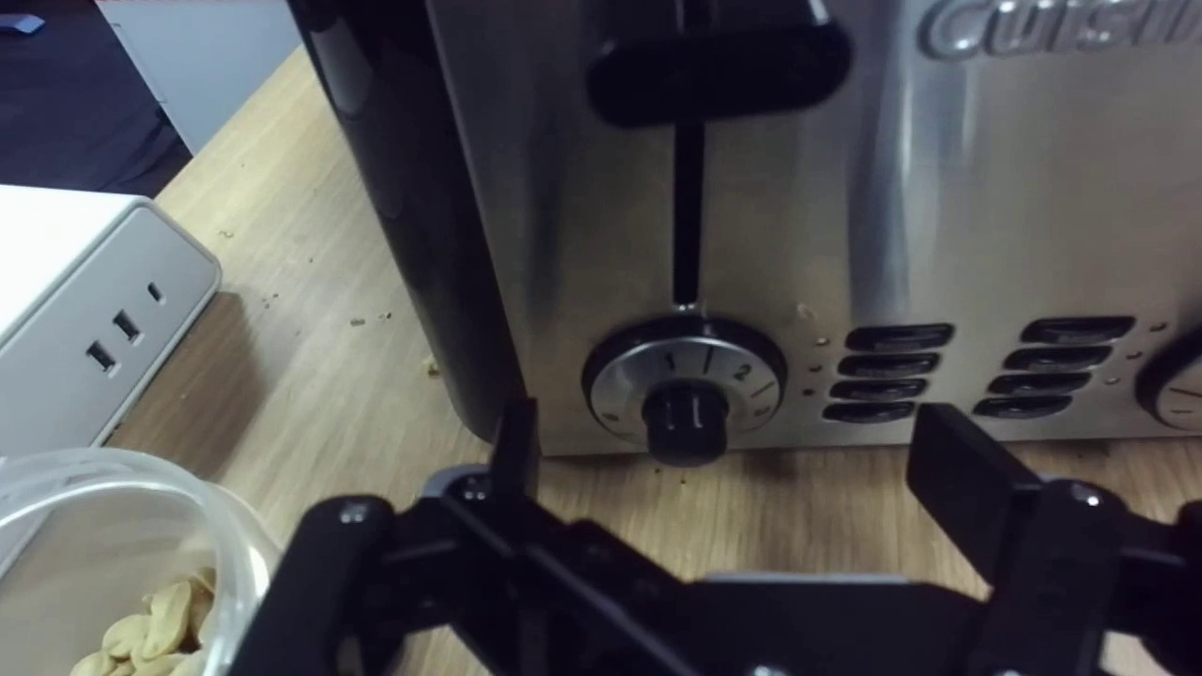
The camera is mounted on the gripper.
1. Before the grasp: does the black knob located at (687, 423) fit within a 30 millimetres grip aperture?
Yes.
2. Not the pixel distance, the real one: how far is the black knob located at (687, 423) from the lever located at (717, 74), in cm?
Straight line: 8.1 centimetres.
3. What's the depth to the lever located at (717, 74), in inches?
The lever located at (717, 74) sits about 4.2 inches away.
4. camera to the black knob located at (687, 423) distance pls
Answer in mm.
About 160 millimetres from the camera.
